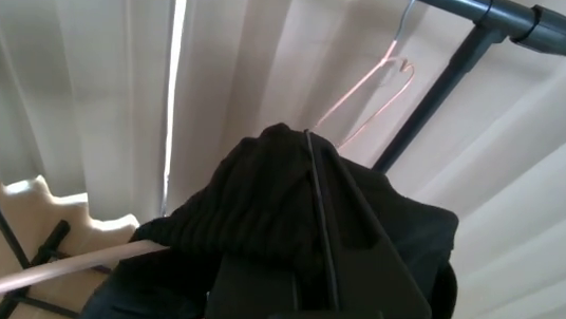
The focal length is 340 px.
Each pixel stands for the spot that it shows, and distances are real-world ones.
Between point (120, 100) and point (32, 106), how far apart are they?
0.835 ft

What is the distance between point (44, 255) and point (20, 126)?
17.76 inches

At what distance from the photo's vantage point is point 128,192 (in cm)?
110.7

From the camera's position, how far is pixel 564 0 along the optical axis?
1.673ft

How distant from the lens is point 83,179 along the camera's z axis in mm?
1092

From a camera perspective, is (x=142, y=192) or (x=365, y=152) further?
(x=142, y=192)

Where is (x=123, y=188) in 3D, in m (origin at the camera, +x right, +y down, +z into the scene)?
(-0.524, 0.095, 1.092)

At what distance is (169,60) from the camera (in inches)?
28.09

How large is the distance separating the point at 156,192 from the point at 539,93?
101.1 centimetres

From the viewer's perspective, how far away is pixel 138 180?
1.046m

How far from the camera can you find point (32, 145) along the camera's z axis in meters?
0.981

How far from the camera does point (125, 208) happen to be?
1182 millimetres

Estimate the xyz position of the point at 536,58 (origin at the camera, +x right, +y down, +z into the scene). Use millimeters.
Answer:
(415, -165, 566)

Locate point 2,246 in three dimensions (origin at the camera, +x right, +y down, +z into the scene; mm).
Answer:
(-923, 287, 1070)

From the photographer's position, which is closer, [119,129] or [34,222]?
[119,129]

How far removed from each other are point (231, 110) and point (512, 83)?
56.1cm

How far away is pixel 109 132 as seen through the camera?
895mm

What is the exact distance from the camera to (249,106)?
0.786m

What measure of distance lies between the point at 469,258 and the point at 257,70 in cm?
81.7

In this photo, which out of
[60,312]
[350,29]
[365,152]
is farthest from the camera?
[60,312]

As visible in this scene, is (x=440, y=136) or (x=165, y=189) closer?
(x=440, y=136)

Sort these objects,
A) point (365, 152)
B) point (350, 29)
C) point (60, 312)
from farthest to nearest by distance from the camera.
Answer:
point (60, 312)
point (365, 152)
point (350, 29)

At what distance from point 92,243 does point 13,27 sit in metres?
0.764
